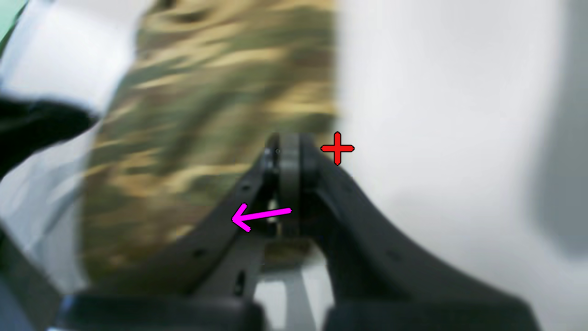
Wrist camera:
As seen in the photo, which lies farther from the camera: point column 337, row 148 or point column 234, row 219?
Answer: point column 337, row 148
